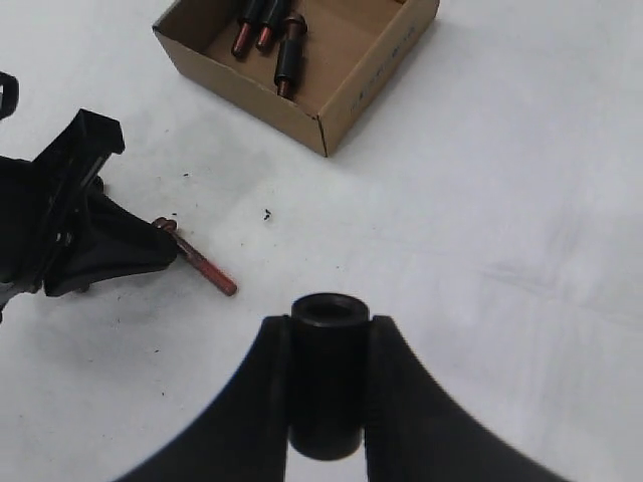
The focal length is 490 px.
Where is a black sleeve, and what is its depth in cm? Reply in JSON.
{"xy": [327, 393], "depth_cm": 10.3}
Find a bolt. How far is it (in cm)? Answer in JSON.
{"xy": [206, 272], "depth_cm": 33.4}
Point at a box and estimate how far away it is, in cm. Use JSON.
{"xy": [372, 81], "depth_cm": 35.6}
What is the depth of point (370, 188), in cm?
35.2
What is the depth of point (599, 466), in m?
0.278
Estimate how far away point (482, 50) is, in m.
0.385
